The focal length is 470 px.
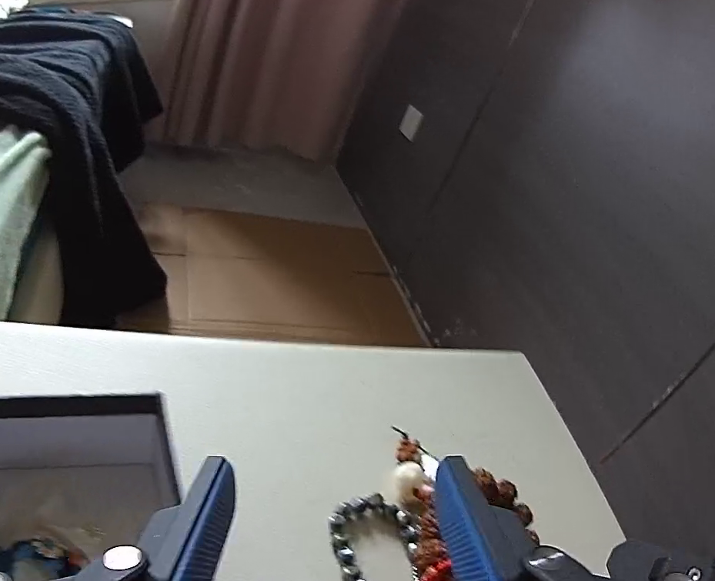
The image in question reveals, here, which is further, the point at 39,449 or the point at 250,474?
the point at 250,474

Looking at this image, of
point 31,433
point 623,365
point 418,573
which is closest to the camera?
point 31,433

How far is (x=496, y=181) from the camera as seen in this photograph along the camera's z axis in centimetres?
96.3

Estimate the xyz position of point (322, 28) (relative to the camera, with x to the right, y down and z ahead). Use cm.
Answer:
(-9.8, -84.1, 134.8)

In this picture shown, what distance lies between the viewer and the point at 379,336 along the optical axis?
3.561 ft

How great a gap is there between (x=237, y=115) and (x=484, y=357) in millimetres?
1359

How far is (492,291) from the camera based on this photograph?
94.6 centimetres

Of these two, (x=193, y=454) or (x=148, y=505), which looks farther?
(x=193, y=454)

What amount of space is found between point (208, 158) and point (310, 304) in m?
0.753

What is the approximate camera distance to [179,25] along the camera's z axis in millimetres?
1180

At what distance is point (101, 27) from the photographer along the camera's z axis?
0.827 meters

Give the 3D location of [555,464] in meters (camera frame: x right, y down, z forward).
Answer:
(0.149, 0.125, 0.313)

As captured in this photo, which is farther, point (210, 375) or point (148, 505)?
point (210, 375)

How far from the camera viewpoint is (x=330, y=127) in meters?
1.589

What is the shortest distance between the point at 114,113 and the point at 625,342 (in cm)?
106.8

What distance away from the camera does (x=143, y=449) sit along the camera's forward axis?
0.200 m

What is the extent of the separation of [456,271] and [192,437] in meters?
0.895

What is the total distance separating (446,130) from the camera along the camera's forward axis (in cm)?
114.4

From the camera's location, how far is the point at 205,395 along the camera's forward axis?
262 mm

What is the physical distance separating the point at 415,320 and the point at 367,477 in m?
0.938

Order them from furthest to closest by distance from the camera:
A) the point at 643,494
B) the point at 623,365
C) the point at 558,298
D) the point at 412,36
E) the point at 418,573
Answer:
the point at 412,36 → the point at 558,298 → the point at 623,365 → the point at 643,494 → the point at 418,573

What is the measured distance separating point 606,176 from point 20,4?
1460 millimetres

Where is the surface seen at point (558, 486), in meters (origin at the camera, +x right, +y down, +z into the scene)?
(0.146, 0.136, 0.296)
